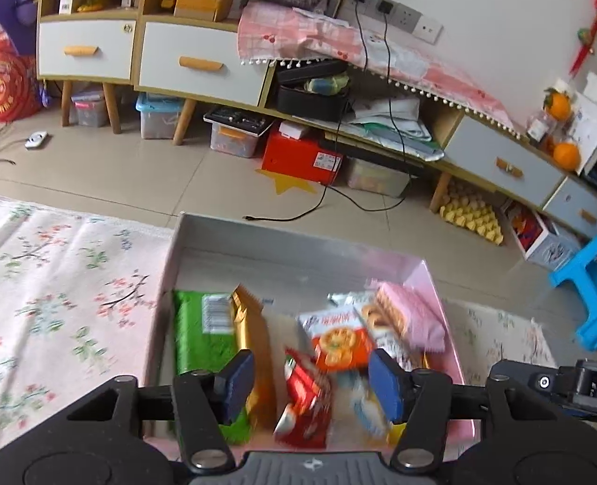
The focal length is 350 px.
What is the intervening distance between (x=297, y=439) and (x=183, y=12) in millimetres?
936

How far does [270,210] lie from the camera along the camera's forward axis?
2.986 ft

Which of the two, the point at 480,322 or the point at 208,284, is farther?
the point at 480,322

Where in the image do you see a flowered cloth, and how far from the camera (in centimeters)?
[33,304], 22.9 centimeters

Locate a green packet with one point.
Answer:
(202, 331)

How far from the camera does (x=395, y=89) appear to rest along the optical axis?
3.029 feet

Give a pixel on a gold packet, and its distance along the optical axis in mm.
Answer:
[256,331], 233 mm

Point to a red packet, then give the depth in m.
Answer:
(306, 399), 0.202 m

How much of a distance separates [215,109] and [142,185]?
298mm

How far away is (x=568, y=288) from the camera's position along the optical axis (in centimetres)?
110.8

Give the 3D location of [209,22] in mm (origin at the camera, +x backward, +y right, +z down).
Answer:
(-730, -224, -555)

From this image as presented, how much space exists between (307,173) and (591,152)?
0.959 metres

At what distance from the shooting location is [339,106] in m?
0.882

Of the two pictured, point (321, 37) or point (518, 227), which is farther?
point (518, 227)

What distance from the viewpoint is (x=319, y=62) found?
799 millimetres

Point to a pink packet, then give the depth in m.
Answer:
(411, 315), 0.284 m

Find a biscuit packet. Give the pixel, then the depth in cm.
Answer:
[342, 341], 25.2 cm

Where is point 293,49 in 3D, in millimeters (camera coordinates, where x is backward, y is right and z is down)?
(-775, -15, -481)

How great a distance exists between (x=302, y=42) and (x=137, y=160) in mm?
554

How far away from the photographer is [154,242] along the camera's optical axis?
0.313 meters

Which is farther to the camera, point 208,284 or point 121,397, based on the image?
point 208,284

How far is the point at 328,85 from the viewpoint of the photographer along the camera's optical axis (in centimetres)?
81.1

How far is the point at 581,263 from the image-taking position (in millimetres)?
991
